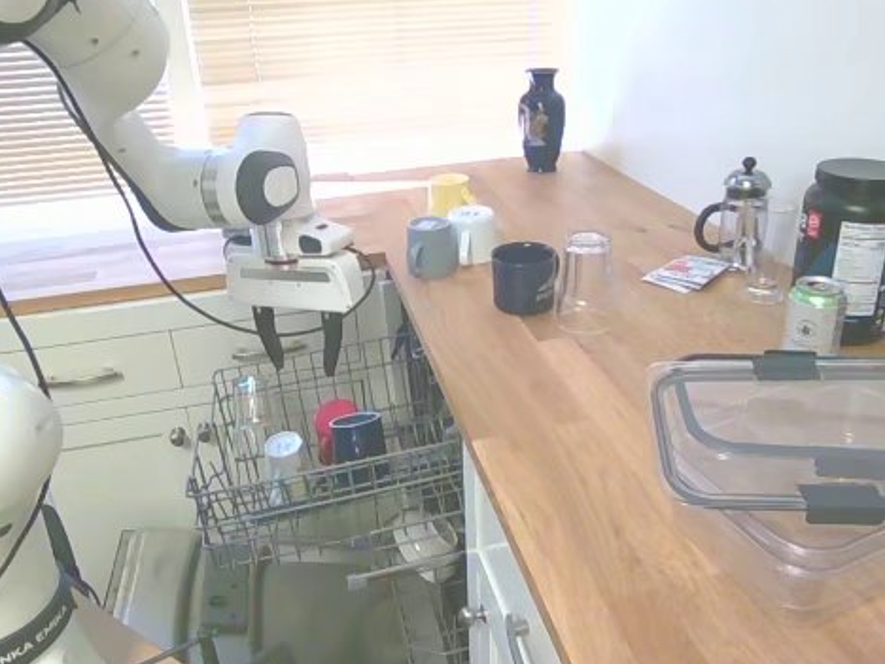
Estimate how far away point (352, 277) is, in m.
0.951
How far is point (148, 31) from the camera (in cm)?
66.0
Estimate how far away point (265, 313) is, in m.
1.019
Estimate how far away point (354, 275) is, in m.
0.955
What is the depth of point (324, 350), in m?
0.996
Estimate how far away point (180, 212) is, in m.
0.863
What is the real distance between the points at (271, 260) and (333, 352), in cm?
15.1
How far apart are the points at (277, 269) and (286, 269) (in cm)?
1.5
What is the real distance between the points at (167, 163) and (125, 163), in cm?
5.4
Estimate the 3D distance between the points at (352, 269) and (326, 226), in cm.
6.7
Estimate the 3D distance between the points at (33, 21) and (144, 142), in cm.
32.9
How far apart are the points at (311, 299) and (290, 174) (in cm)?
17.4
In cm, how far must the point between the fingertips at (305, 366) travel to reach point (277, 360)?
4.2
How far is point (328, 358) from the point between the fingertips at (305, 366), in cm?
5.3
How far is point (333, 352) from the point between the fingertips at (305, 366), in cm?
5.6
